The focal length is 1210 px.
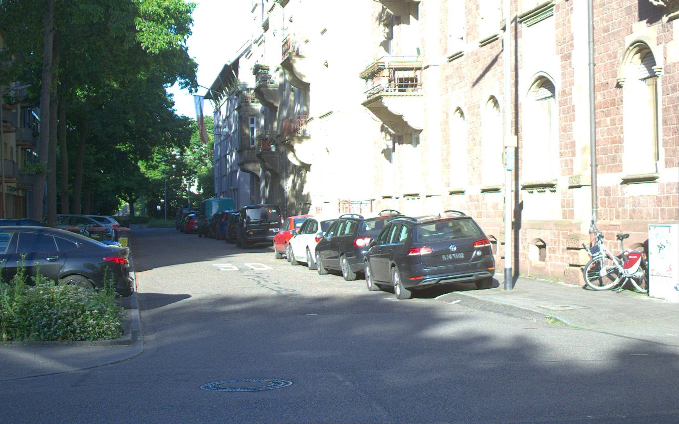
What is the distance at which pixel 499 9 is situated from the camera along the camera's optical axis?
2835 cm

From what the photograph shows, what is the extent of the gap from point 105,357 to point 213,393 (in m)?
3.99

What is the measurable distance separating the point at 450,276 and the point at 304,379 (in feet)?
35.4

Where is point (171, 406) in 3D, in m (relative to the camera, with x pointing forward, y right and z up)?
(9.01, -1.23, -1.47)

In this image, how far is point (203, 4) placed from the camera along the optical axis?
120 feet

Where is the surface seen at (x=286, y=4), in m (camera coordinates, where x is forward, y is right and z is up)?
(64.96, -2.74, 10.85)

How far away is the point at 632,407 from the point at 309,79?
47.2 meters

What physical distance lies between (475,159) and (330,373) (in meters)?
20.8

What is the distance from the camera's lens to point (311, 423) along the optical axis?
811 centimetres

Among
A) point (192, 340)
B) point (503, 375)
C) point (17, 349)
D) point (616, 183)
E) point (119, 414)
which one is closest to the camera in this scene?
point (119, 414)

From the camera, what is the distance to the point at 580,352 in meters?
12.2

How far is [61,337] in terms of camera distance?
1471cm

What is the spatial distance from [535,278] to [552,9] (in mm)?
5182

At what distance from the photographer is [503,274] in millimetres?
24859

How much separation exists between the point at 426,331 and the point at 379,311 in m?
3.77

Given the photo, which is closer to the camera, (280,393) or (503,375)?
(280,393)

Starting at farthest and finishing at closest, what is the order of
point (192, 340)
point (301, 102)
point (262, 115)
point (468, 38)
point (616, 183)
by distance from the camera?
point (262, 115)
point (301, 102)
point (468, 38)
point (616, 183)
point (192, 340)

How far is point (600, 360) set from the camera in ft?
37.2

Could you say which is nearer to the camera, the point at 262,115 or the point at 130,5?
the point at 130,5

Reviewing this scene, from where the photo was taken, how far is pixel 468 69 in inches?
1201

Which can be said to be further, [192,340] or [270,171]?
[270,171]

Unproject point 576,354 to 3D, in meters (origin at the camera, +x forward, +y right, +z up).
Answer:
(12.12, 2.40, -1.46)

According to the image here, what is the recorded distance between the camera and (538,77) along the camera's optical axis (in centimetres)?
2447
